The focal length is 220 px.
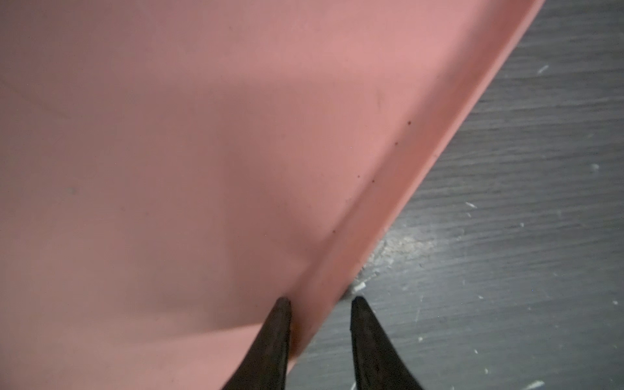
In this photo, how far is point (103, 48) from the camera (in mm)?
70

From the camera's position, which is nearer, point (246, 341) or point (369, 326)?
point (369, 326)

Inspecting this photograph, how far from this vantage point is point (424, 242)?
9.8cm

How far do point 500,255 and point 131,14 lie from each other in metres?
0.170

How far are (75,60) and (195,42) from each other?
3.8cm

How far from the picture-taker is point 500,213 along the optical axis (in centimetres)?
9.8

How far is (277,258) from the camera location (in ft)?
0.302

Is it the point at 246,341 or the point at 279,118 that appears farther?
the point at 246,341

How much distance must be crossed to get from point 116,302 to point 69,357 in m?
0.033

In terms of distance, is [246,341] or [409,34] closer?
[409,34]

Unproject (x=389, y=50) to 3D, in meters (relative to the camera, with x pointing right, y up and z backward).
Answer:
(0.024, 0.044, -0.076)

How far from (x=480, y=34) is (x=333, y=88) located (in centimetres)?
5.5

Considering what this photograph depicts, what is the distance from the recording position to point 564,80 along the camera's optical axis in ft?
0.280

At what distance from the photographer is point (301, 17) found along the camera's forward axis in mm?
72

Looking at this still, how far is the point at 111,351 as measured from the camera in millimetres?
95

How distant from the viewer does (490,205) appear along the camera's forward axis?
0.315 feet

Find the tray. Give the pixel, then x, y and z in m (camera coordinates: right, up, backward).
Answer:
(169, 135), at (-0.053, 0.017, -0.078)

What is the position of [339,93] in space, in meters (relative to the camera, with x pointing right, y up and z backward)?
(0.007, 0.031, -0.079)
